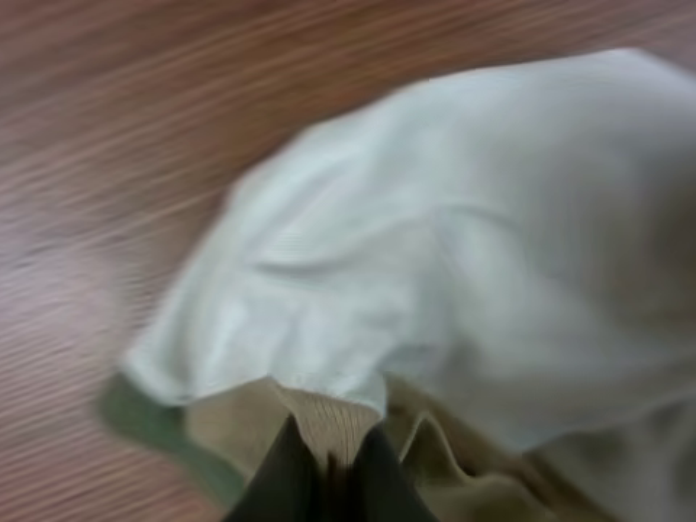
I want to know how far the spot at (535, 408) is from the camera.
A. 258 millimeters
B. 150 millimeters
B
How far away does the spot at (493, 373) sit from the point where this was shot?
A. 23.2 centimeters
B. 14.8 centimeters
B
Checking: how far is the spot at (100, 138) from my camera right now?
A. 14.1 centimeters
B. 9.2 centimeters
A
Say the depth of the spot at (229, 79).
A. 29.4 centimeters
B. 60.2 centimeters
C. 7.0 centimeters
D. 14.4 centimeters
D
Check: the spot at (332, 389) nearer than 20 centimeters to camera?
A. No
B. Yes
B
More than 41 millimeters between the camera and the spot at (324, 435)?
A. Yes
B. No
A
